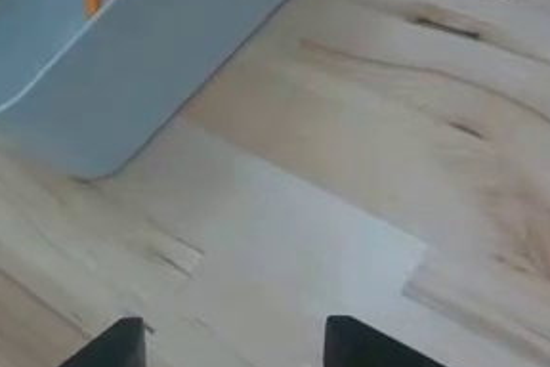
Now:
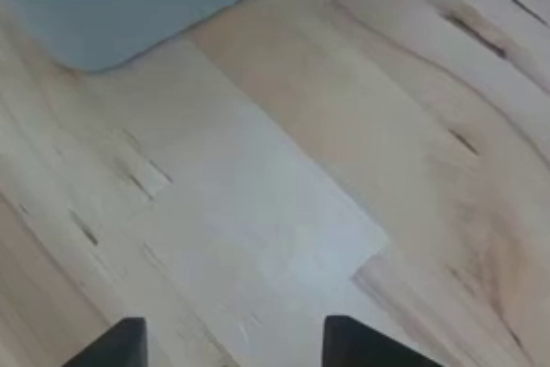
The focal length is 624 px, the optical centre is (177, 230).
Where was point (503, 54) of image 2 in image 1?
[477, 37]
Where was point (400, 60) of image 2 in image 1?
[381, 74]
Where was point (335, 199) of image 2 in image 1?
[361, 223]
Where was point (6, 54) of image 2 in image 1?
[26, 184]
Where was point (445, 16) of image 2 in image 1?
[412, 20]
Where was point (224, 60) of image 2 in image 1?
[219, 127]
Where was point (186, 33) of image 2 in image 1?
[178, 114]
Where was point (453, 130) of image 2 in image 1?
[454, 123]
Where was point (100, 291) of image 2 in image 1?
out of view
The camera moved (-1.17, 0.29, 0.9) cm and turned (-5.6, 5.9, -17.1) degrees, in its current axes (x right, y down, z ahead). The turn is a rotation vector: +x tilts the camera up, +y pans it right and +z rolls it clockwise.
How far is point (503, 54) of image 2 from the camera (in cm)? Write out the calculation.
Same point in image 1: (477, 37)
Lens distortion: small
Without the rotation = (477, 37) rotated by (5.6, -5.9, 17.1) degrees = (460, 67)
Disparity in x = 460 - 503 = -43 px
Pixels from centre = 460 - 177 = 283 px
Depth = (focal length * move right - pixels from centre * move ahead) / disparity = (624 * (-1.17) - 283 * 0.9) / (-43) = (-730.08 - 254.7) / (-43) = -984.78 / (-43) = 22.9 cm
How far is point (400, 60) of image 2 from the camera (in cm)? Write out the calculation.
Same point in image 1: (381, 74)
Lens distortion: small
Without the rotation = (381, 74) rotated by (5.6, -5.9, 17.1) degrees = (362, 72)
Disparity in x = 362 - 400 = -38 px
Pixels from centre = 362 - 177 = 185 px
Depth = (focal length * move right - pixels from centre * move ahead) / disparity = (624 * (-1.17) - 185 * 0.9) / (-38) = (-730.08 - 166.5) / (-38) = -896.58 / (-38) = 23.6 cm
